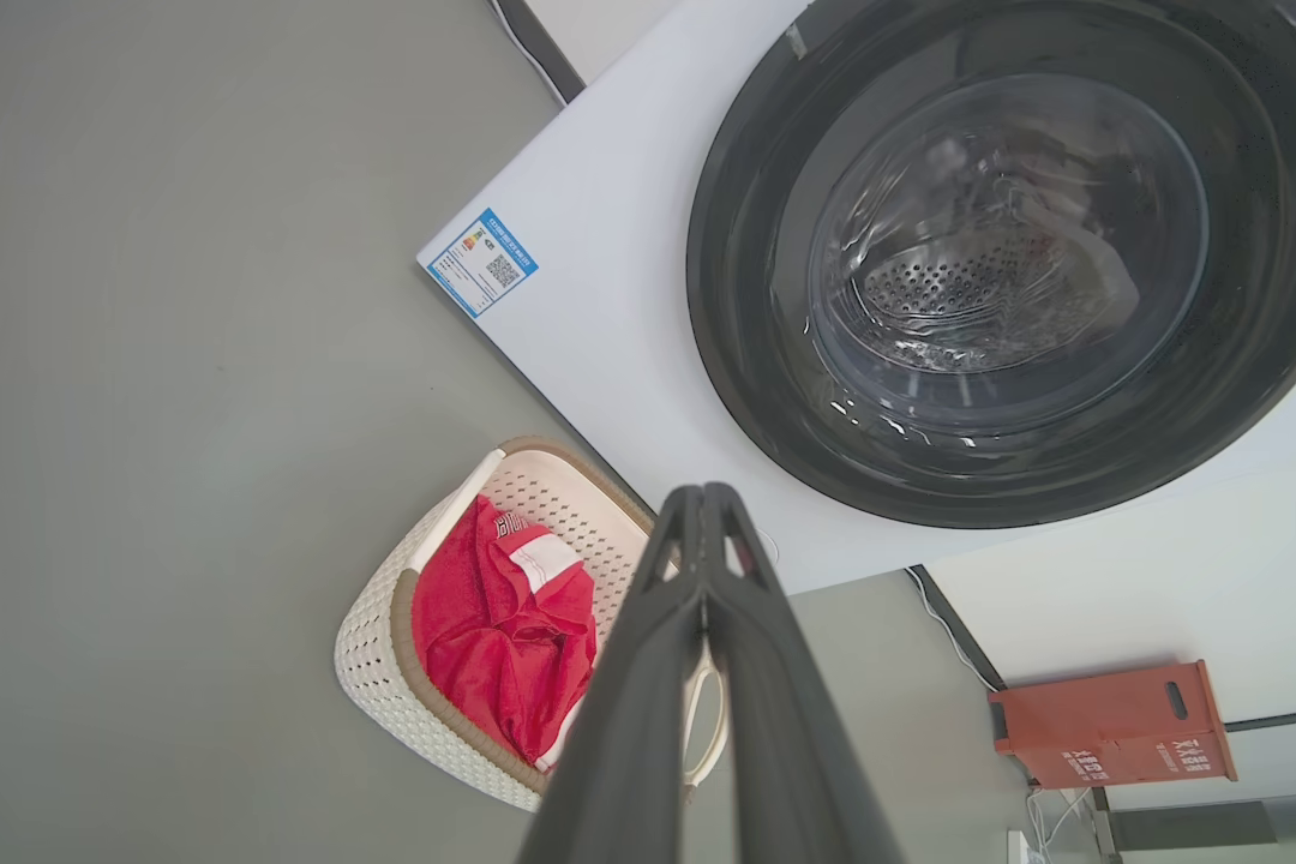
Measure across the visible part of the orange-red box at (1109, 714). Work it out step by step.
Real size ≈ 35.1 cm
Edge pixels: (1104, 676), (1120, 784)
Size in the image = √((1120 - 1104)² + (784 - 676)²) = 109 px
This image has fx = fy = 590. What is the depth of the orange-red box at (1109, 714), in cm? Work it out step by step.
Distance from the camera = focal length × real size / size in the image = 590 × 35.1 / 109 = 190.0 cm
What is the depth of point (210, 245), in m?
0.491
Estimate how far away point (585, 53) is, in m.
1.040
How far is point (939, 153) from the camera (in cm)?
46.5
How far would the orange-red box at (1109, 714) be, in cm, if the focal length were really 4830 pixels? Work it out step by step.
Distance from the camera = focal length × real size / size in the image = 4830 × 35.1 / 109 = 1555.3 cm
